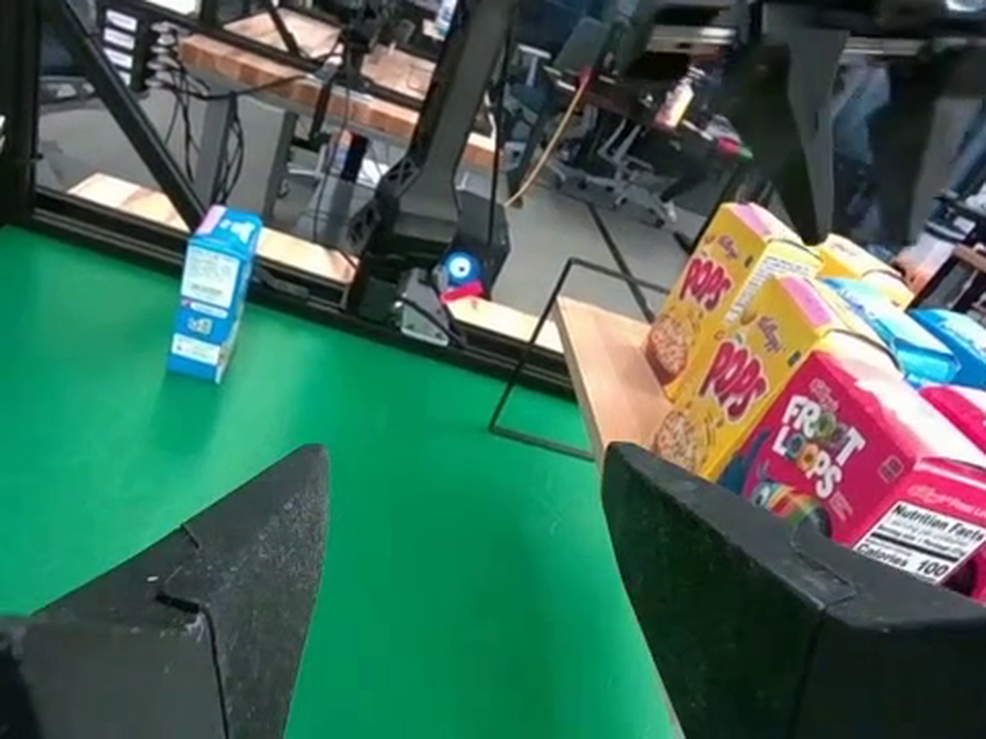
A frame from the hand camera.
### sideways move needed to align with the blue cereal box @ [927, 360]?
a: 22.6 centimetres to the left
b: 22.6 centimetres to the right
b

### Please say if the yellow cereal box @ [795, 321] is on the left or right of the tool.
a: right
b: left
a

### Project the fingertip-to-blue cereal box @ [927, 360] vector onto the approach axis: how long is it?
a: 19.3 centimetres
b: 28.9 centimetres
c: 12.9 centimetres
d: 8.6 centimetres
a

### How far to go forward till I'm level with the yellow cereal box @ [795, 321]?
a: 8.9 centimetres
b: 18.4 centimetres
b

